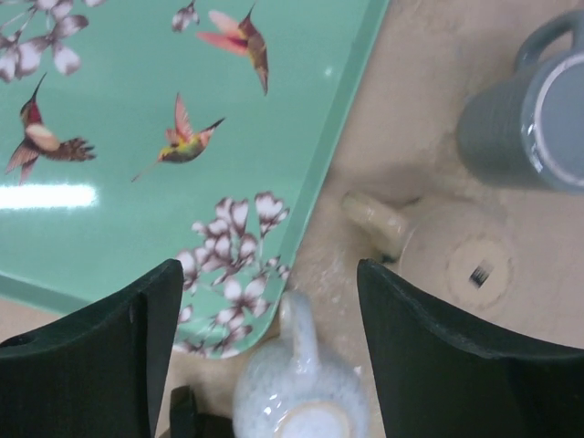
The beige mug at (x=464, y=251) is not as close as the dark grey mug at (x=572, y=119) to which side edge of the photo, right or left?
Right.
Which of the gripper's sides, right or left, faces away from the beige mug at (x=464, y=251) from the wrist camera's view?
Left.
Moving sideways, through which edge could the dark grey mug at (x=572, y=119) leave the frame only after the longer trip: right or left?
Left.
